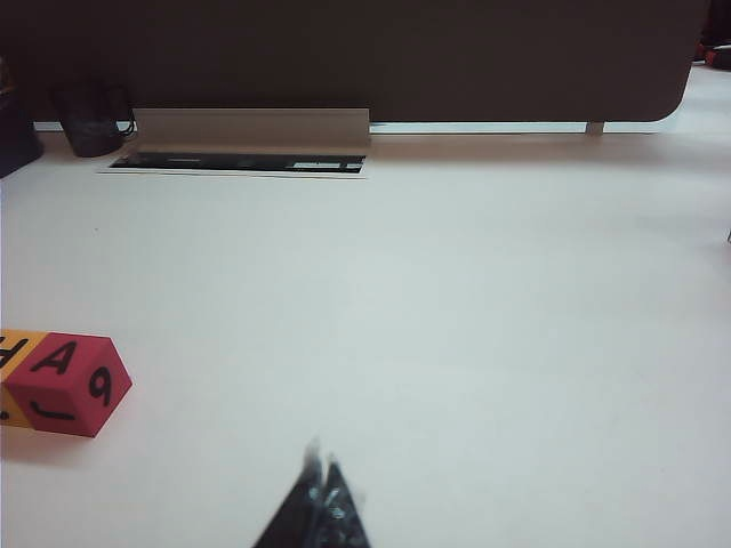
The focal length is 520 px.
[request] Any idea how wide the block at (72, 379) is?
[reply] Around 6.9 centimetres.
